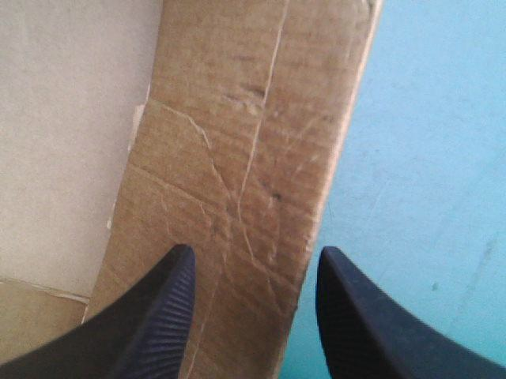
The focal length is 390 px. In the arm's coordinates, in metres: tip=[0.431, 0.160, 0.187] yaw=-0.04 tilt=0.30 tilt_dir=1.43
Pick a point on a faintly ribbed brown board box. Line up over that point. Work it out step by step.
Faintly ribbed brown board box: at (238, 118)
Where the gripper would land: (255, 268)
Offset right in the image ≈ -0.006 m
Offset up in the image ≈ 0.050 m
Image right, in the arm's axes = (cos(yaw), sin(yaw)) = (cos(-0.04), sin(-0.04)) = (0.999, -0.040)
Image up, in the arm's axes = (-sin(yaw), cos(yaw)) = (0.040, 0.999)
Move = offset right * image right + offset up * image up = -0.006 * (0.999, -0.040) + 0.050 * (0.040, 0.999) = (-0.004, 0.050) m
Target = tip + move = (0.431, 0.160) + (-0.004, 0.050) = (0.427, 0.210) m
Length of the move = sqrt((-0.004)^2 + 0.050^2) = 0.050 m
Already lined up (within 0.02 m)? 0.050 >= 0.02, so no
